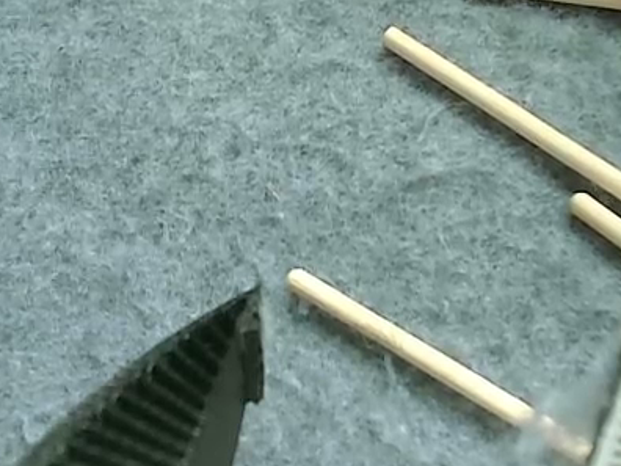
The single chopstick @ 417,353 sits 167 mm from the camera.
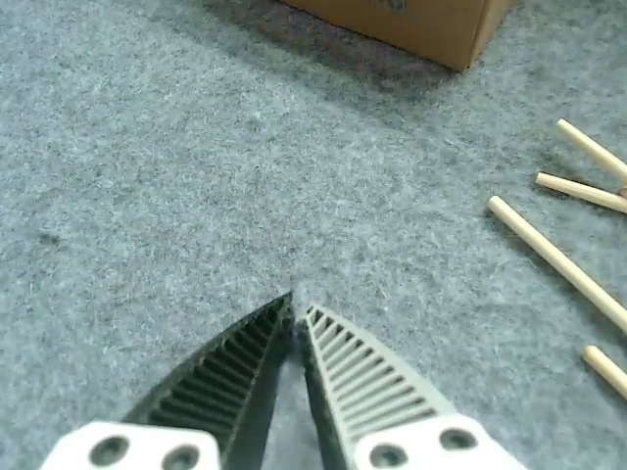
The point at 123,267 sits 184 mm from the camera.
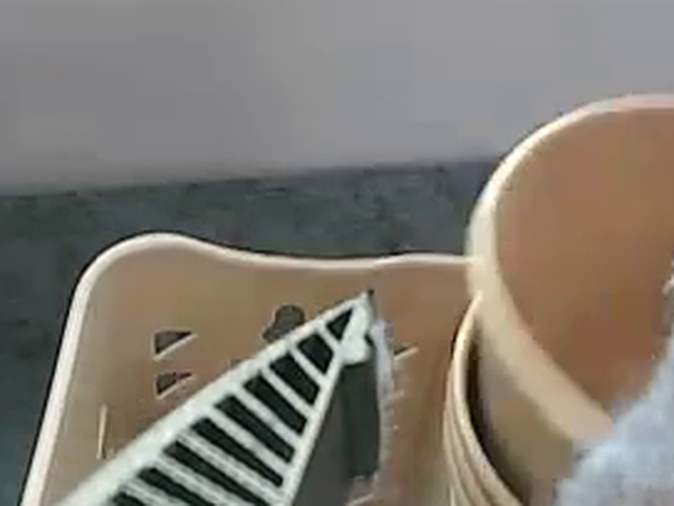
The point at 521,60 sits 432 mm from the camera.
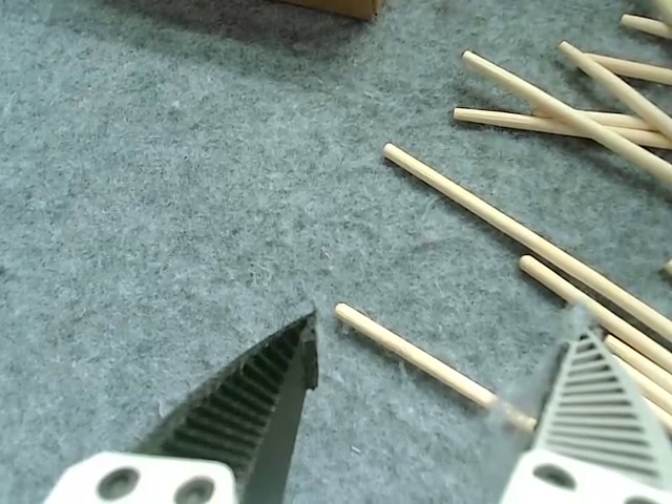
The tabletop @ 159,210 sits 203 mm from the camera.
